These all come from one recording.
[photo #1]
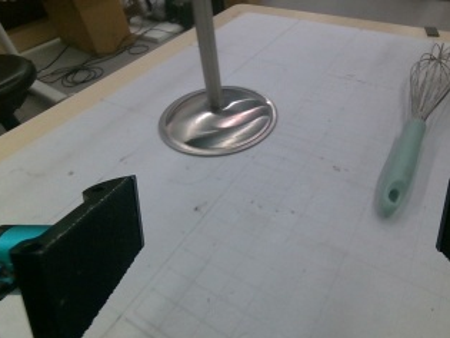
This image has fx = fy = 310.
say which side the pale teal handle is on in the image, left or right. right
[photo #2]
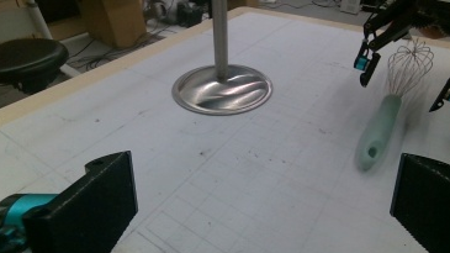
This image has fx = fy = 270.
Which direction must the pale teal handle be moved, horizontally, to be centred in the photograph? left
